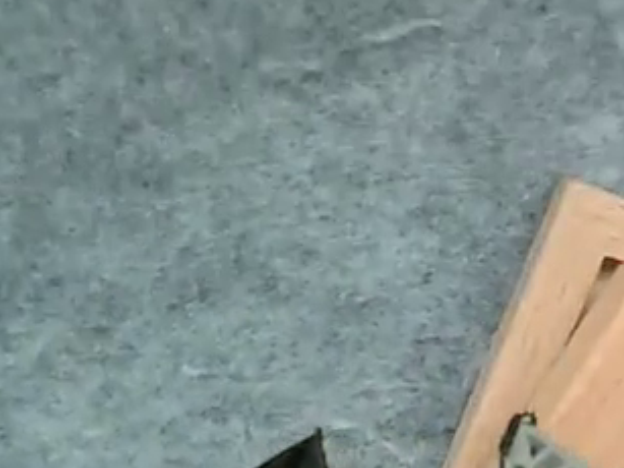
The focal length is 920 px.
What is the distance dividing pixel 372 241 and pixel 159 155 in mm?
39

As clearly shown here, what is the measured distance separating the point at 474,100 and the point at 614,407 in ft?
0.187

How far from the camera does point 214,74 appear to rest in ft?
0.518

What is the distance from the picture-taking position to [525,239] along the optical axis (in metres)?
0.158

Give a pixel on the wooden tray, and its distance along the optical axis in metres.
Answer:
(523,316), 0.150 metres

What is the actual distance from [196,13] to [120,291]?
0.049 m

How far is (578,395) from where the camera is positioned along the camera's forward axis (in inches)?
5.94

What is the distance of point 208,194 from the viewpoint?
161mm

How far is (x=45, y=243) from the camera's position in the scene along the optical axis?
0.541 ft

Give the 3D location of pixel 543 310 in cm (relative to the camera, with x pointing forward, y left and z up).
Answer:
(15.0, -3.8, -1.2)

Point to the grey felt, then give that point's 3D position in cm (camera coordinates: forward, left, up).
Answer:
[33,147], at (16.2, 4.7, 1.4)

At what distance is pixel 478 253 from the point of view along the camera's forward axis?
0.159m

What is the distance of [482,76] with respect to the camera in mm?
154

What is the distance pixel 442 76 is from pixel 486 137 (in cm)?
1.3

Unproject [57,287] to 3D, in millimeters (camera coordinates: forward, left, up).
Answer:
(166, 45, -10)

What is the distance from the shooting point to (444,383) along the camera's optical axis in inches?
6.40
